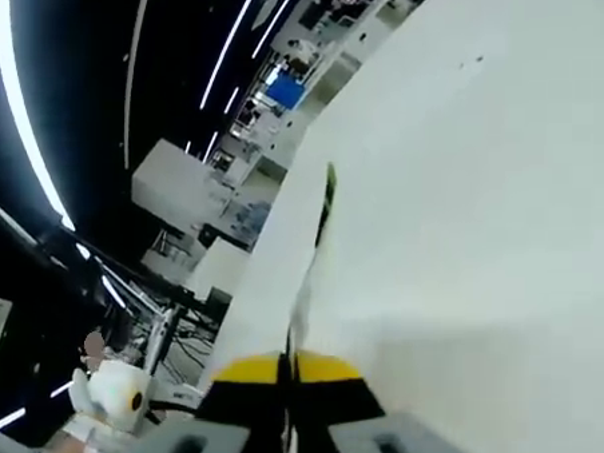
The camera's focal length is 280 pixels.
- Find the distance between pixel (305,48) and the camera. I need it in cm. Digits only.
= 463.9
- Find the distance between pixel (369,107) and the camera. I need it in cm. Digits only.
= 50.7
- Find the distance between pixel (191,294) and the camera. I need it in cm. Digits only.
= 81.1
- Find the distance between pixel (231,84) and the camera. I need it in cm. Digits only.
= 494.4
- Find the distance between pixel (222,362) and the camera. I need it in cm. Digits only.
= 49.4
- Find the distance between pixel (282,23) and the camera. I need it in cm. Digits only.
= 434.0
